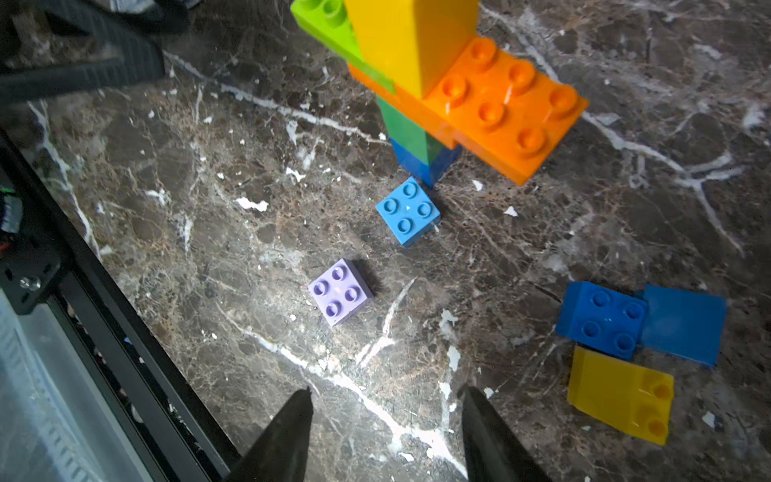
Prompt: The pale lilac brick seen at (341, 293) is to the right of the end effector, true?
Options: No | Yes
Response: No

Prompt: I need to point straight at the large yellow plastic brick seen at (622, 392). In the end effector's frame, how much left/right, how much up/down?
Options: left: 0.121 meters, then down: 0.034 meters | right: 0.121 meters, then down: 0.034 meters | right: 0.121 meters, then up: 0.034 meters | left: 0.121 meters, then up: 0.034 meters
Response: right: 0.121 meters, then down: 0.034 meters

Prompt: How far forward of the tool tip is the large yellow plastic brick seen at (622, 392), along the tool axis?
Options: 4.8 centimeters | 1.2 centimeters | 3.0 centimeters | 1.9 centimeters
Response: 3.0 centimeters

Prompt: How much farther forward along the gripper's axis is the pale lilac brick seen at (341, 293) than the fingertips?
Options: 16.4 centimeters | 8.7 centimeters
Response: 8.7 centimeters

